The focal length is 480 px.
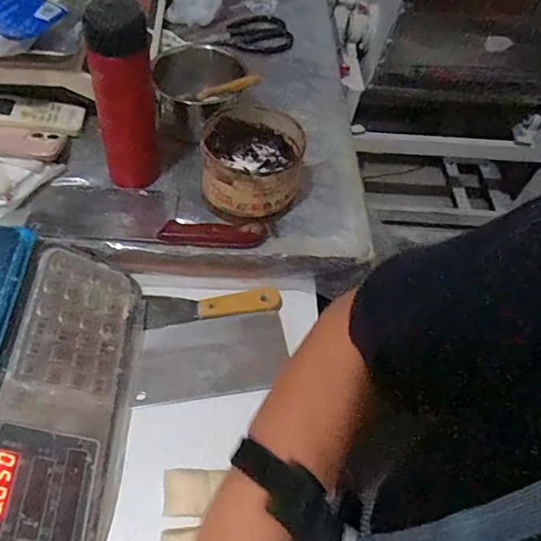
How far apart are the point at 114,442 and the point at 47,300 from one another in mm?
163

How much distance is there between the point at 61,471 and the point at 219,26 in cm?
77.2

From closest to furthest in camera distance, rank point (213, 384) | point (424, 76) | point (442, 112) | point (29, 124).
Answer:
point (213, 384) → point (29, 124) → point (424, 76) → point (442, 112)

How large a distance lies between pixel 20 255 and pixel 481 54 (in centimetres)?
141.4

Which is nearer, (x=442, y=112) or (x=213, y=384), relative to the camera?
(x=213, y=384)

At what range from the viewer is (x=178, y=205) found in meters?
0.600

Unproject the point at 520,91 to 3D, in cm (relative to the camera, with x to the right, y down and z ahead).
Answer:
(75.9, -55.4, 158.5)

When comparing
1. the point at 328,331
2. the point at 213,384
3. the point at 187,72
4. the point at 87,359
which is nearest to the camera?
the point at 328,331

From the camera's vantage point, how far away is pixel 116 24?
66.2 cm

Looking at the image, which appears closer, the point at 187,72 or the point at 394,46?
the point at 187,72

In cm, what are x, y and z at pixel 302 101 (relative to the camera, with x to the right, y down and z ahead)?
(4.8, -26.3, 75.5)

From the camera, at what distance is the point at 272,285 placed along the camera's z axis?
0.624 meters

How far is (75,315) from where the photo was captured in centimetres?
50.3

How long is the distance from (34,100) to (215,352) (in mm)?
438

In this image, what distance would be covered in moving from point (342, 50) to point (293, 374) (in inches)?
51.60

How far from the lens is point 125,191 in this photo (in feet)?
1.943

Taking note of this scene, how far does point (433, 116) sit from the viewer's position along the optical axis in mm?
1650

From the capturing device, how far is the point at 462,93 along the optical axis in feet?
5.178

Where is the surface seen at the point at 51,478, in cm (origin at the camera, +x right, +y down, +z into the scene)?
(-20.2, 19.1, 42.0)

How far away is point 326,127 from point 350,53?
875 mm

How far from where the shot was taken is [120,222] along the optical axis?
0.560 meters

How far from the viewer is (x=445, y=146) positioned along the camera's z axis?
161.1 centimetres
